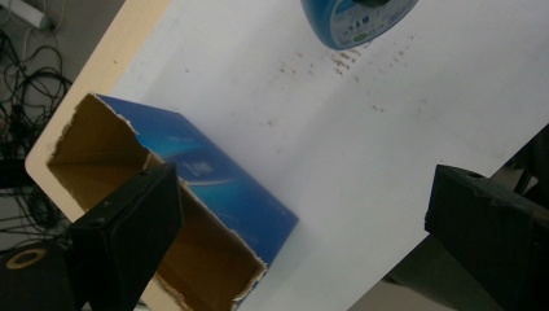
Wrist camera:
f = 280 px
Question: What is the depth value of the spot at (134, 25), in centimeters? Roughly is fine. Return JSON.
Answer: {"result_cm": 46}

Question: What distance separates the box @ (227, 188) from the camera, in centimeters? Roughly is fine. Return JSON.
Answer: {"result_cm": 32}

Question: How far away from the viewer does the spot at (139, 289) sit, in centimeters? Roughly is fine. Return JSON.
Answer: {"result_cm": 7}

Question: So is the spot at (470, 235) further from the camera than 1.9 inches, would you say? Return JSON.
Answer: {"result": true}

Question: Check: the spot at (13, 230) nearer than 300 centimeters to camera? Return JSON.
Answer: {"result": true}

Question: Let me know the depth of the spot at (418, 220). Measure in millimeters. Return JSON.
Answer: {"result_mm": 368}

